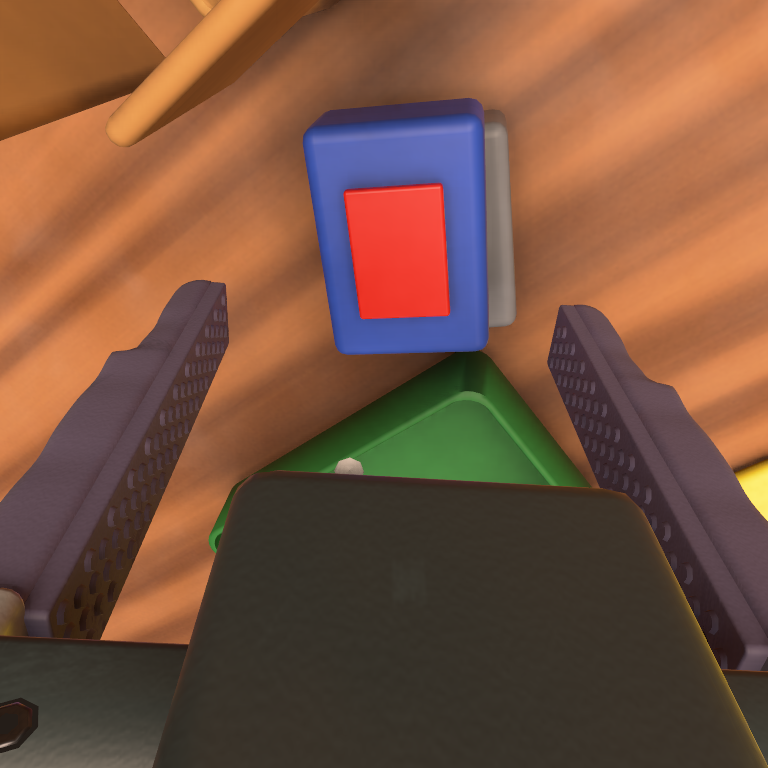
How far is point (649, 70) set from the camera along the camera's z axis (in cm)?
20.1

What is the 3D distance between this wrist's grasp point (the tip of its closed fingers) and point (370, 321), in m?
0.026

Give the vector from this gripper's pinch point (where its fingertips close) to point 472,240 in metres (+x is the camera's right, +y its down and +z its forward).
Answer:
(0.021, -0.023, 0.008)

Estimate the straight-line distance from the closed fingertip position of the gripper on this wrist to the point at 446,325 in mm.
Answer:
27

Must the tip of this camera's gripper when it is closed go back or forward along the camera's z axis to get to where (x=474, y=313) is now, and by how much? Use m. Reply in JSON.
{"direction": "forward", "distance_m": 0.019}

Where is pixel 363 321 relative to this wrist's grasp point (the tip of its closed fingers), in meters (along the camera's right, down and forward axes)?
(-0.008, -0.003, 0.025)

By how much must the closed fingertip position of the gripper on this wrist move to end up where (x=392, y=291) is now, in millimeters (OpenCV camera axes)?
(0, -10, 14)

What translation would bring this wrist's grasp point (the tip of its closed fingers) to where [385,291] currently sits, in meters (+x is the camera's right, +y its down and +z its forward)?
(-0.001, -0.010, 0.015)

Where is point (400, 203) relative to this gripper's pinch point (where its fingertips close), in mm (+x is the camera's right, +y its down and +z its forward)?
(2, -30, 1)

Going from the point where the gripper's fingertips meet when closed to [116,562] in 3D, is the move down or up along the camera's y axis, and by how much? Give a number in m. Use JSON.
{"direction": "down", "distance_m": 0.041}

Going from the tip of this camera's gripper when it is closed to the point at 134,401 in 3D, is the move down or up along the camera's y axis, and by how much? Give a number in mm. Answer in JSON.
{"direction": "down", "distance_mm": 18}

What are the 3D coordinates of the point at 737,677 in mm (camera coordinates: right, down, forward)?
(33, 28, 63)

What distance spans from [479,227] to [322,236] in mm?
42

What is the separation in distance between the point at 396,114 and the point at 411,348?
0.064 m

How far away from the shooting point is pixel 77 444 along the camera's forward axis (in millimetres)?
103

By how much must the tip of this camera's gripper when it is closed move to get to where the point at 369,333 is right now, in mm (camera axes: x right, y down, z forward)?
(-6, 0, 27)

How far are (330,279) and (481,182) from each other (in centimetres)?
4.9

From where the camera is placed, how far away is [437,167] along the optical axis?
16.7 centimetres

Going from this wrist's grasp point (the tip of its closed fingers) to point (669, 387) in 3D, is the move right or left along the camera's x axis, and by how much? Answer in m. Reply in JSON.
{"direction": "right", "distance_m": 0.054}

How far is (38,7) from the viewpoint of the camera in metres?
0.082
